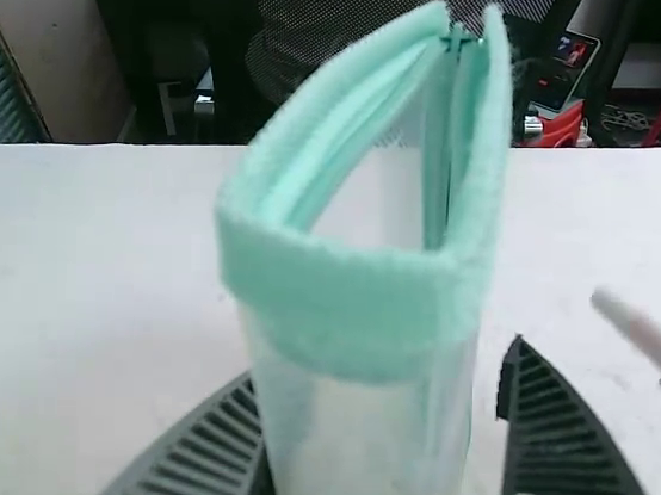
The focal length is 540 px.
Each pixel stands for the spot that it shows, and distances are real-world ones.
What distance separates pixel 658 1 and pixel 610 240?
7.858 ft

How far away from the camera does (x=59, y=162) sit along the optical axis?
46.0 cm

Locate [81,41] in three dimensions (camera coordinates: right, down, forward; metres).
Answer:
(-0.543, -0.451, 1.194)

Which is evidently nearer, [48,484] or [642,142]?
[48,484]

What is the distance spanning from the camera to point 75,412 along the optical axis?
28.2 centimetres

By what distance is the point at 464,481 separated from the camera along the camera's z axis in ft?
0.854

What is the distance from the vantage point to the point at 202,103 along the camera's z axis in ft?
2.674

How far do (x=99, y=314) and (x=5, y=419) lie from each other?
0.253ft

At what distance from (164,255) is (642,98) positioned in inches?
108.40

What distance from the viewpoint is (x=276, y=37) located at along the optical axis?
91.6 cm

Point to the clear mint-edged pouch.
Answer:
(356, 282)

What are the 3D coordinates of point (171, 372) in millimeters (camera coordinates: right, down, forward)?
(-89, 70, 304)

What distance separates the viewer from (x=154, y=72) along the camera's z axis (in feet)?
5.344

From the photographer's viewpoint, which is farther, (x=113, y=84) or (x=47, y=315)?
(x=113, y=84)

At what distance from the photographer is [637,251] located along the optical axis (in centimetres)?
40.4

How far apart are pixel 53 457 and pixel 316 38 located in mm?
782

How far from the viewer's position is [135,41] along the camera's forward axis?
1475 millimetres
